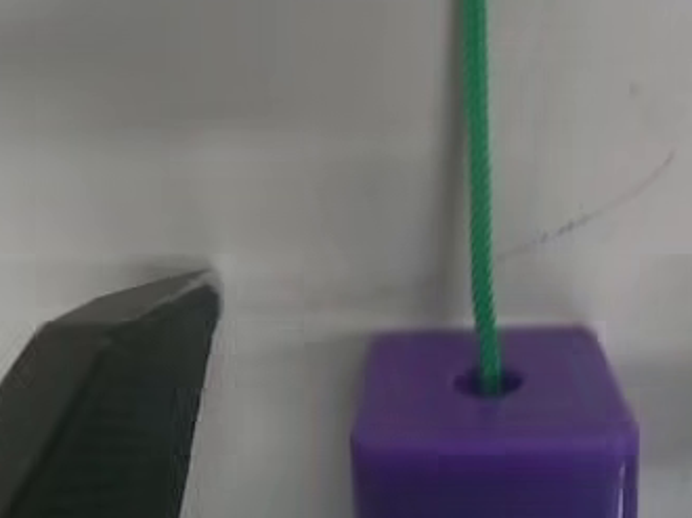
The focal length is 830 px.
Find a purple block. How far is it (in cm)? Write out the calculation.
Location: (495, 504)
Edge pixels: (355, 507), (636, 507)
Span in pixels = 636 - 355 = 281 px
Physical span ~ 2.8 cm
Distance = focal length * physical span / span in pixels = 830 * 2.8 / 281 = 8.3 cm
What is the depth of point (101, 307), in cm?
8.2
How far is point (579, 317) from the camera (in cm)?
10.4
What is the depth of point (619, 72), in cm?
9.6
